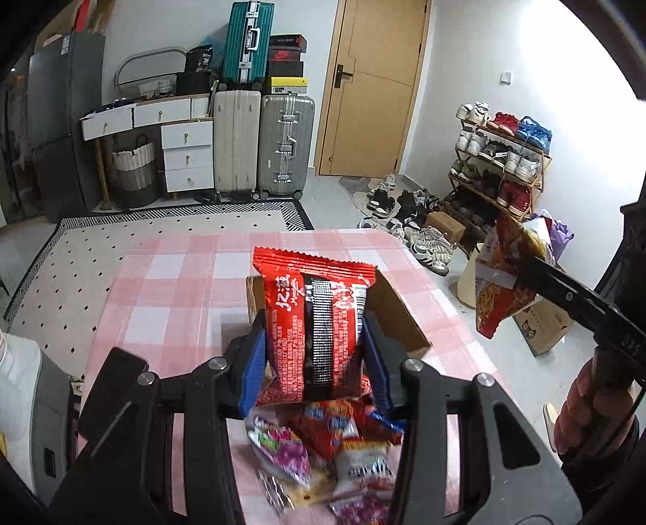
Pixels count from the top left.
Between the tabletop at (170, 282) and the open cardboard box at (397, 319), the distance is 0.5 m.
The scene depth at the red noodle packet at (314, 319) is 0.1 m.
The open cardboard box at (397, 319) sits 0.4 m from the camera.
